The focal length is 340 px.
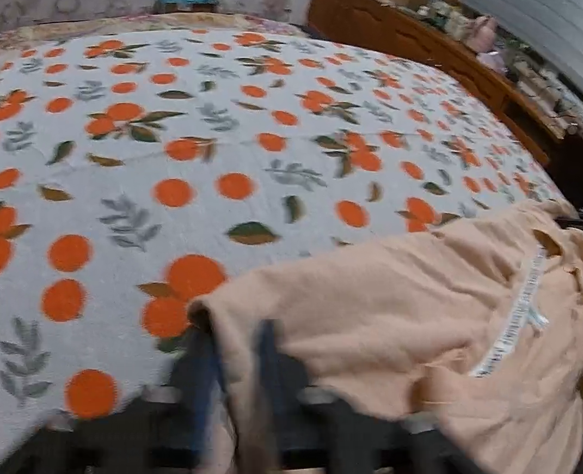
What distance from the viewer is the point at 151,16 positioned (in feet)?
3.35

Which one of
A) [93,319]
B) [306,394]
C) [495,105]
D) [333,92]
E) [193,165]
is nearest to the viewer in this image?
[306,394]

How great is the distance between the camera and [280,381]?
0.09m

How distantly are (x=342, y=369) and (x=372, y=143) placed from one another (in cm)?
18.3

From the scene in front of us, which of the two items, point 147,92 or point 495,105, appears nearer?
point 147,92

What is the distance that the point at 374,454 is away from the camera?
61 millimetres

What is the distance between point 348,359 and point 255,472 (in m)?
0.06

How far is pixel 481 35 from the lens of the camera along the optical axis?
1.29 meters

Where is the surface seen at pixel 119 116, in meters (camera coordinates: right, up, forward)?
(-0.110, 0.081, 0.190)

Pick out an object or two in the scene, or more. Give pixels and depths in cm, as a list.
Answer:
- cluttered wooden dresser [439, 42]: 130.5 cm
- bed [194, 156]: 18.3 cm
- small peach garment [428, 298]: 16.0 cm

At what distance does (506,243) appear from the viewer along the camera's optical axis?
22.3 centimetres

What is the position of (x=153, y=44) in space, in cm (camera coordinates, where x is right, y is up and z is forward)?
(-12.9, 19.3, 27.3)

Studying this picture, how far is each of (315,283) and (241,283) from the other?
32mm

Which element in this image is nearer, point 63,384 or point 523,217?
point 63,384

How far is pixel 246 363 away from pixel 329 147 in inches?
6.47

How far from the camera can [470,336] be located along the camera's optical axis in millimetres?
152

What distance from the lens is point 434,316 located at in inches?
6.12

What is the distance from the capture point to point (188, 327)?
0.395 feet
